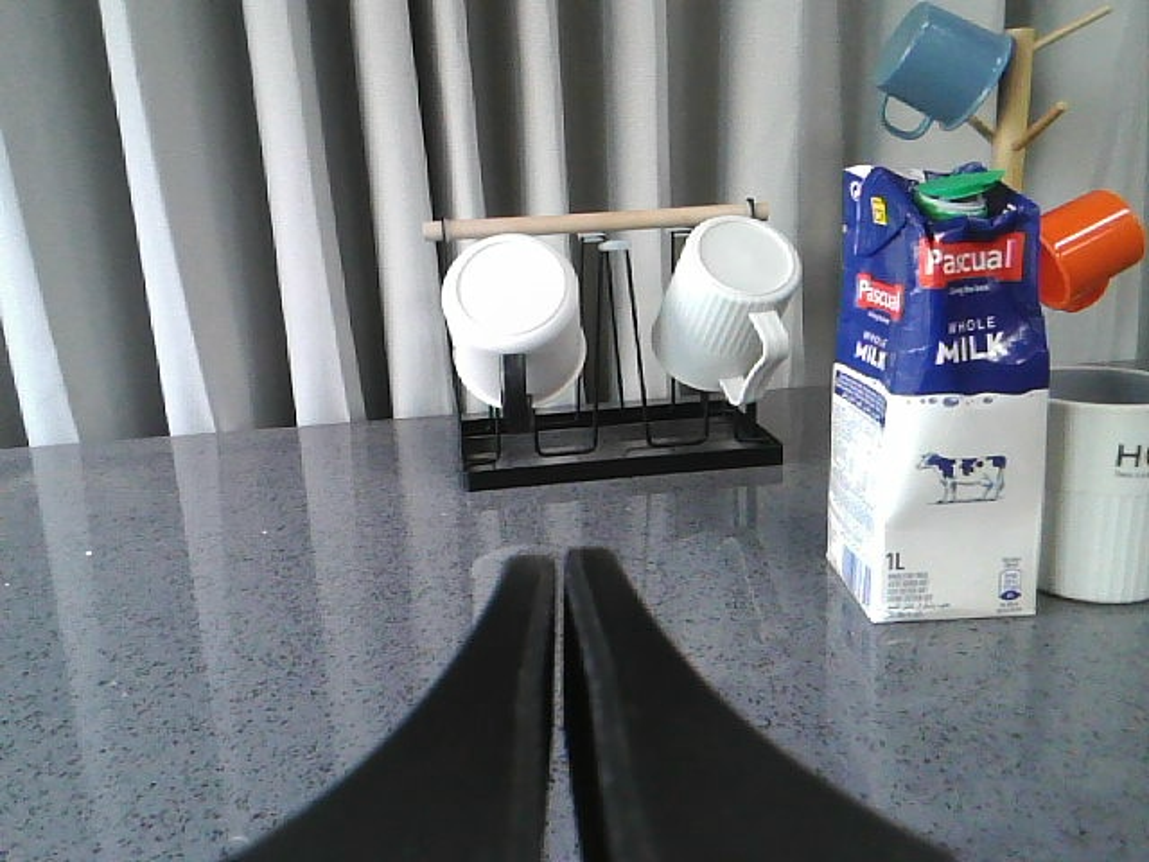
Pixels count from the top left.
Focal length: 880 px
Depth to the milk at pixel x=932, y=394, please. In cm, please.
36.8
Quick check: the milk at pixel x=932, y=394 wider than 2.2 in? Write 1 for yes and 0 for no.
1
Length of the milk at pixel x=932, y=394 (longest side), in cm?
19.7
